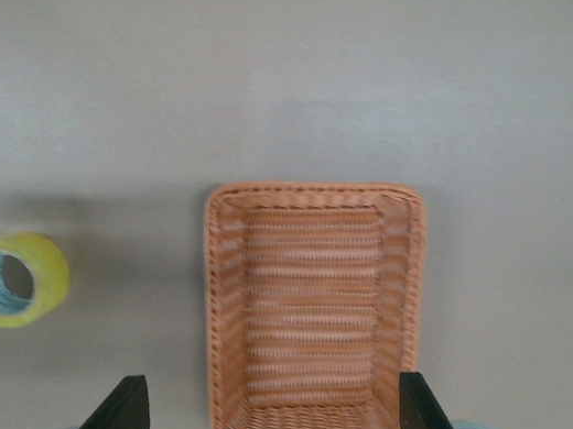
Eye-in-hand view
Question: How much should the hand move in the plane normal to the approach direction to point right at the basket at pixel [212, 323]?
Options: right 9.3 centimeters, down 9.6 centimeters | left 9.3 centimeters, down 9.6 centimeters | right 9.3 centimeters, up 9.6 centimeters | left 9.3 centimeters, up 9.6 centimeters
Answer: left 9.3 centimeters, down 9.6 centimeters

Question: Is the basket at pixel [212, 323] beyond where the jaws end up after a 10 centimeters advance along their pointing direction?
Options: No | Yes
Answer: Yes

